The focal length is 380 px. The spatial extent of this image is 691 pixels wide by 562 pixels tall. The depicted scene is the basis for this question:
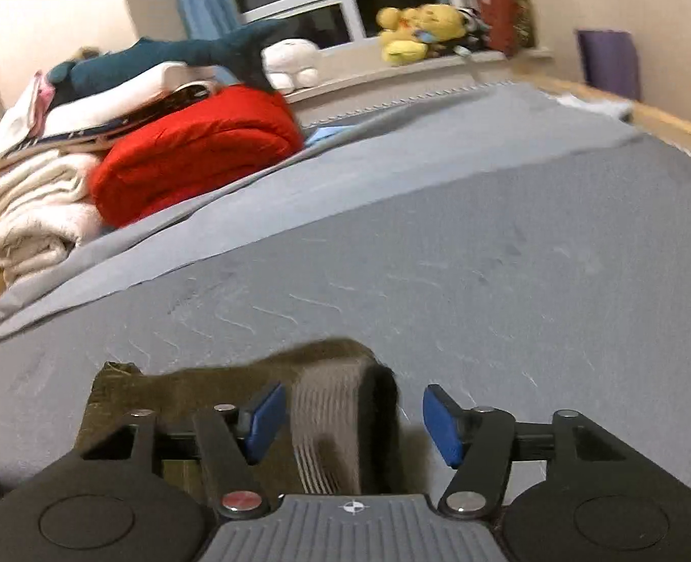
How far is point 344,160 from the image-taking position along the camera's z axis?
81.2cm

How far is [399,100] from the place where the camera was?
1.286 meters

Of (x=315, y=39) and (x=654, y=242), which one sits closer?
(x=654, y=242)

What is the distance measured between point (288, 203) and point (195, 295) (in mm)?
264

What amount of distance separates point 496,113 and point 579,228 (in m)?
0.580

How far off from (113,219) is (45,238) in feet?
0.911

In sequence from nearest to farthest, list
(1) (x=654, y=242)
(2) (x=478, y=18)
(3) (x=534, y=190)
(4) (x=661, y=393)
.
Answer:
(4) (x=661, y=393), (1) (x=654, y=242), (3) (x=534, y=190), (2) (x=478, y=18)

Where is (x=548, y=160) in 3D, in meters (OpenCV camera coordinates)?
(0.364, -0.224, 0.595)

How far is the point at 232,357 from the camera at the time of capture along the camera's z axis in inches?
15.76

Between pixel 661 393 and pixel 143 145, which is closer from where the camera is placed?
pixel 661 393

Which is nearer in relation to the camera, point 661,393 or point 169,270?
point 661,393

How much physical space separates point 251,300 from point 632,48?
4.591ft

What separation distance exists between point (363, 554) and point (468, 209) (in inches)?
20.80

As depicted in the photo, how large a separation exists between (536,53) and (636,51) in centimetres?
40.9

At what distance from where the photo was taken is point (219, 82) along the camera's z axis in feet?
3.119

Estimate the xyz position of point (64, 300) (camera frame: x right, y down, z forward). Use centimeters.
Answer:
(-66.7, 3.3, 72.3)

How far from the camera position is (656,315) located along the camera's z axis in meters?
0.269

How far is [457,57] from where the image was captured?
119.6 centimetres

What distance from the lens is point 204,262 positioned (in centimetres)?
62.5

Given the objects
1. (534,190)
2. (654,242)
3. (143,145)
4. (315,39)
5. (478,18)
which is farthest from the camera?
(315,39)

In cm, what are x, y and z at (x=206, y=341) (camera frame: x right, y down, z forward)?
(-16.9, 7.1, 43.8)

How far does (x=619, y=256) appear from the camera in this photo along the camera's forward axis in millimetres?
351

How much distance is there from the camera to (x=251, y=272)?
21.48 inches
